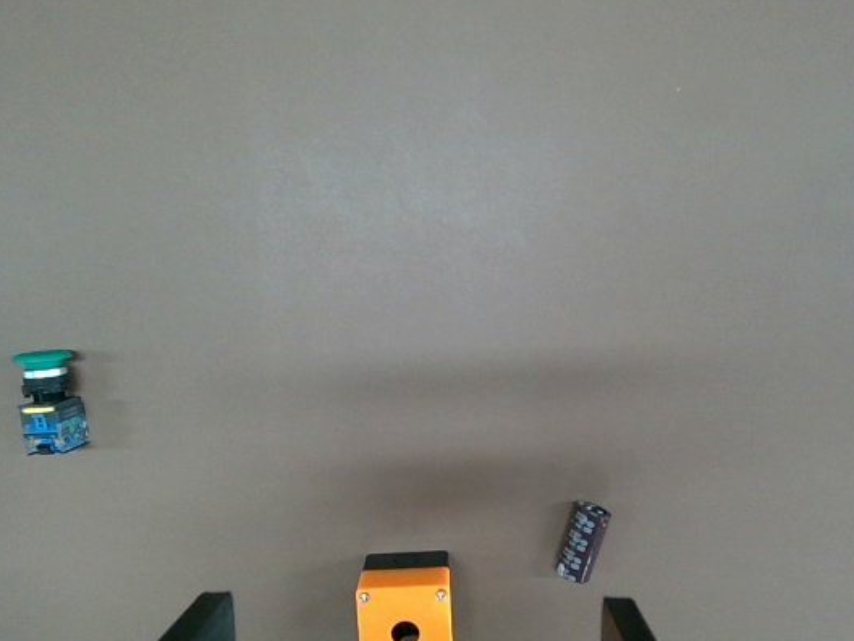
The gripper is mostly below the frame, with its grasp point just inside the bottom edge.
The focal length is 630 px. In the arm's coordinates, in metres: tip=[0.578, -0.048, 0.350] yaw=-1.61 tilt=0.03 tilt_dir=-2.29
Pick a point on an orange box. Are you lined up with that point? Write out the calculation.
Orange box: pixel (405, 625)
Spot straight below the gripper: (436, 398)
Gap right in the picture: about -0.027 m
Gap up in the picture: about -0.176 m
Picture right, in the arm's axes = (cos(yaw), sin(yaw)) = (cos(-1.61), sin(-1.61)) = (-0.039, -0.999)
Picture up, in the arm's axes = (-sin(yaw), cos(yaw)) = (0.999, -0.039)
Move = gap right * picture right + gap up * picture up = -0.027 * (-0.039, -0.999) + (-0.176) * (0.999, -0.039) = (-0.175, 0.034) m
New position = tip + move = (0.578, -0.048) + (-0.175, 0.034) = (0.403, -0.014) m
Distance to move = sqrt((-0.175)^2 + 0.034^2) = 0.178 m
Lined up (within 0.02 m)? 0.178 >= 0.02, so no
